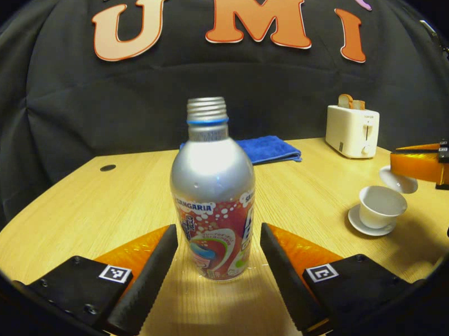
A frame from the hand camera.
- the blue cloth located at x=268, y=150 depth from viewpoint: 47.9 cm
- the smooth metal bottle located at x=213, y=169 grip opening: 5.2 cm
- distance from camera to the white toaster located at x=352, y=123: 38.6 cm
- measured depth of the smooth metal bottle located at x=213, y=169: 9.9 cm
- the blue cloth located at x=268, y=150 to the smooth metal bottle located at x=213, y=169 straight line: 40.7 cm
